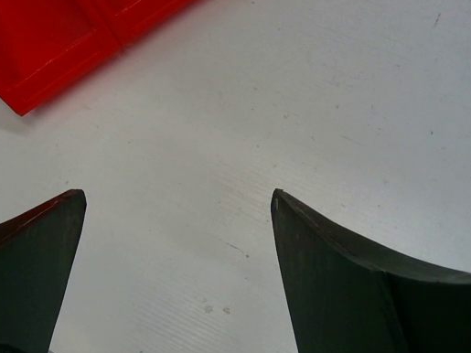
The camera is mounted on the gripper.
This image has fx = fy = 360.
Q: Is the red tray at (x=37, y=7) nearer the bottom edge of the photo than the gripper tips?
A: No.
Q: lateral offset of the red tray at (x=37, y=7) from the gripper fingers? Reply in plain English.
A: It comes to 17.2 cm left.
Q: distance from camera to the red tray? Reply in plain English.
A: Maybe 40.3 cm.
